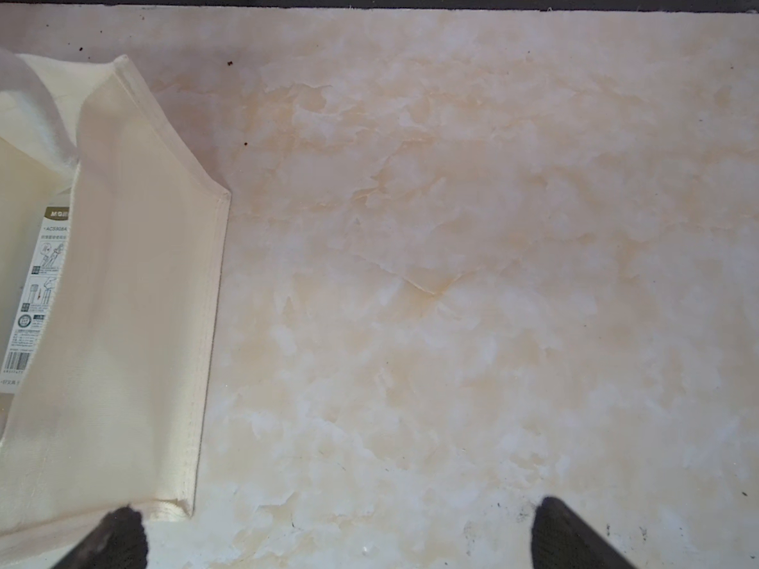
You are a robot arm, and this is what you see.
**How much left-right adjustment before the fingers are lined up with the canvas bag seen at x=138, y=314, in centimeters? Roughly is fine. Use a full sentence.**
I need to move sideways to line up with the canvas bag seen at x=138, y=314, and the move is 12 centimetres left.

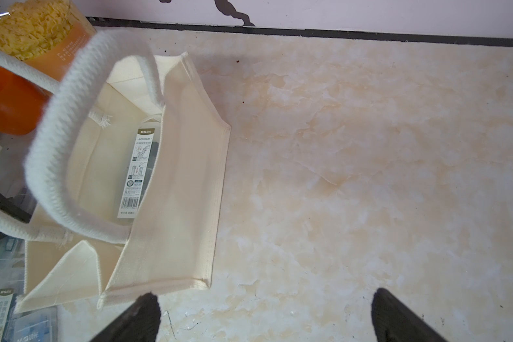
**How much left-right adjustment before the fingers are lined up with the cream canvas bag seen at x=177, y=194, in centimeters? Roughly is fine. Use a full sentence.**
I need to move sideways to line up with the cream canvas bag seen at x=177, y=194, and the move is 10 centimetres left.

